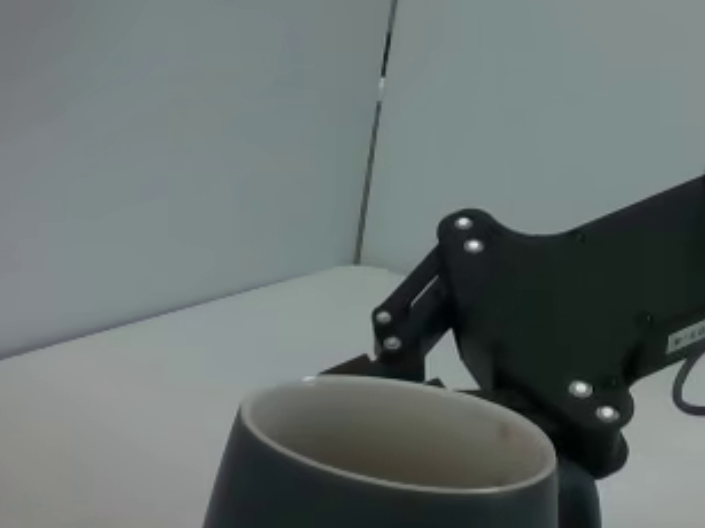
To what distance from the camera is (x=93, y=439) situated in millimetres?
559

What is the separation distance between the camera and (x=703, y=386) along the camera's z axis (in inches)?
30.32

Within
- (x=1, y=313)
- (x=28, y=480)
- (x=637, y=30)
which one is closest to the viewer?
(x=28, y=480)

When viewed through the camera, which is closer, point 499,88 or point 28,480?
point 28,480

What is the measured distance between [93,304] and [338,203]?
0.826 feet

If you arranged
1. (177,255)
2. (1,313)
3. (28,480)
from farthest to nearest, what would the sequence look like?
(177,255) > (1,313) > (28,480)

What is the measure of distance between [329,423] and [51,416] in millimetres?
261

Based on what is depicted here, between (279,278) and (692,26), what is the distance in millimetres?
291

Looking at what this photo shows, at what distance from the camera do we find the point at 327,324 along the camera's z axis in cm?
78.1

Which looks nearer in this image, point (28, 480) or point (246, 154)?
point (28, 480)

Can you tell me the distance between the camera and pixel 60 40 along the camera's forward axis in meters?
0.61

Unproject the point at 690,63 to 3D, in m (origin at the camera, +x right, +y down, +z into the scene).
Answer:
(0.202, -0.121, 0.845)

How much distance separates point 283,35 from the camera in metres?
0.79

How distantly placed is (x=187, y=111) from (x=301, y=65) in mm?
119

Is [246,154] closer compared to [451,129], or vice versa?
[246,154]

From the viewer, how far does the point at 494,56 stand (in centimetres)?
90.1

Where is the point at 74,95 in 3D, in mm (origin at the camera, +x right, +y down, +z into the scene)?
(-127, -77, 632)

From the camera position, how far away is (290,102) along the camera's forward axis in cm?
81.3

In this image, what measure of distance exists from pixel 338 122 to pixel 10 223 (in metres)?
0.30

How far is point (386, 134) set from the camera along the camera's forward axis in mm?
942

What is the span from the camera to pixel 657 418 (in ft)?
2.28

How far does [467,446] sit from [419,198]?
1.976ft

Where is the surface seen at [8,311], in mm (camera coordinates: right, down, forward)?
(-156, 21, 632)
